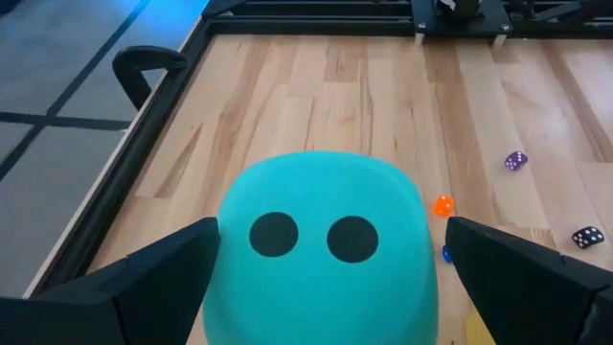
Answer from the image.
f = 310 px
1. How much farther forward along the gripper's pointing direction is the purple die @ (515, 161) than the fingertips (m)? A rough figure will do.
0.19
2. how much to nudge the hand left or right for the purple die @ (515, 161)
Give it in m. A rough figure will do. Positive means right.
0.19
